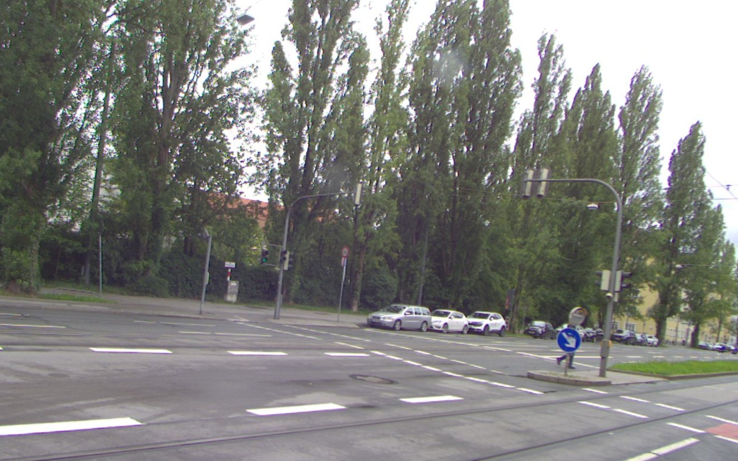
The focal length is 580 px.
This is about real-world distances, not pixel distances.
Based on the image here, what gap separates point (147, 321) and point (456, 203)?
39698 millimetres

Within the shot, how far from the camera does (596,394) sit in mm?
12744

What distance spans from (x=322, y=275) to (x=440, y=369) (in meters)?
28.3

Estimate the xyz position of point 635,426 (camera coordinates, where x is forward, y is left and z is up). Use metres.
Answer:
(9.15, -4.00, -2.87)

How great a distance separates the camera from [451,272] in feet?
175

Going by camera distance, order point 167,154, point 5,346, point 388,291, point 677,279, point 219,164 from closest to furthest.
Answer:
1. point 5,346
2. point 167,154
3. point 219,164
4. point 388,291
5. point 677,279

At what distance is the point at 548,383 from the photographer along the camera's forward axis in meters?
13.9

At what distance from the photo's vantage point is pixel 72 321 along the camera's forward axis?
44.7ft

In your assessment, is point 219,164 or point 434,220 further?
point 434,220

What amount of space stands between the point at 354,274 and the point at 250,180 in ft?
38.7

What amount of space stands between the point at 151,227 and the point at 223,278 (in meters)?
7.06

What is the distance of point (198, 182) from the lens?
35614 mm

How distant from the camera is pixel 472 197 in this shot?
50.3 m

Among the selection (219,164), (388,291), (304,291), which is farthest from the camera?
(388,291)

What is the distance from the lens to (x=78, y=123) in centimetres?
1929

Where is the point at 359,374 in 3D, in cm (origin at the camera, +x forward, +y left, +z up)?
(1136, 19, -273)

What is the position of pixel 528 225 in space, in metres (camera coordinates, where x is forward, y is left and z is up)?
(46.35, -11.98, 0.29)

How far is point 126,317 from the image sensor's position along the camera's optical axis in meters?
17.5

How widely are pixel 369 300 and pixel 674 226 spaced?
184ft

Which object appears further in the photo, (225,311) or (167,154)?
(167,154)

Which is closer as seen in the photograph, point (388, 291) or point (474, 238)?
point (388, 291)

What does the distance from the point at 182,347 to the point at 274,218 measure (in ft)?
87.3

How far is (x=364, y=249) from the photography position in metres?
42.9
